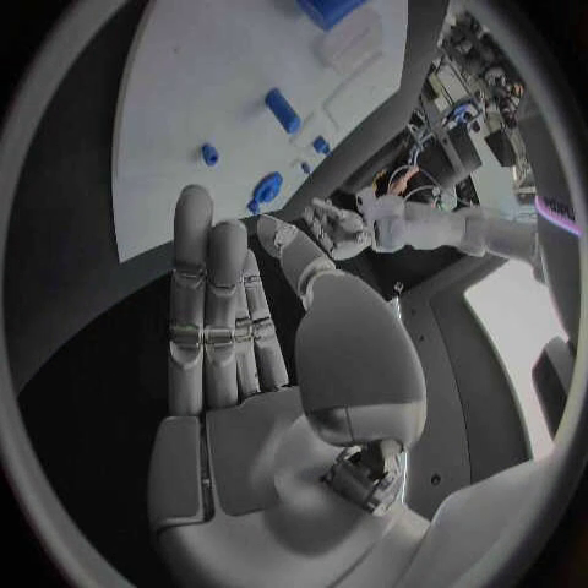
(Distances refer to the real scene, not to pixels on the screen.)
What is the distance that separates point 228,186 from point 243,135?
0.075m

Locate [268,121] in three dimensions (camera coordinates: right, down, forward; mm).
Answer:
(-24, -162, 153)

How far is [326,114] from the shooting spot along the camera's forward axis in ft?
0.636

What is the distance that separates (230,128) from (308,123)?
0.126 meters

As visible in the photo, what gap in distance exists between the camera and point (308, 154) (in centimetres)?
28.0

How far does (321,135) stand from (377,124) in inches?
10.17

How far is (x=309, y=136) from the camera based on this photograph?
22.3 centimetres

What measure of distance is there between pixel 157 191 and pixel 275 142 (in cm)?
15.9

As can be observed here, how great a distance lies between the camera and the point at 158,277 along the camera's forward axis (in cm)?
26.4

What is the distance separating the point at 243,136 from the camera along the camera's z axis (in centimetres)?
15.1

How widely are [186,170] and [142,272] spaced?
0.184m

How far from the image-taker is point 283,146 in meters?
0.212

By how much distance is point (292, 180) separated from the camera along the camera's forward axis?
340 millimetres

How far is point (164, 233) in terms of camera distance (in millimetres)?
183

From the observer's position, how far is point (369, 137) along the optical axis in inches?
15.35

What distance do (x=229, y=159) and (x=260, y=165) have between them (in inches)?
2.52

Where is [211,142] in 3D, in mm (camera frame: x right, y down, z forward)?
(-78, -122, 129)

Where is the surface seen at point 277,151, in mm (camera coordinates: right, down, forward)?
(-17, -172, 215)
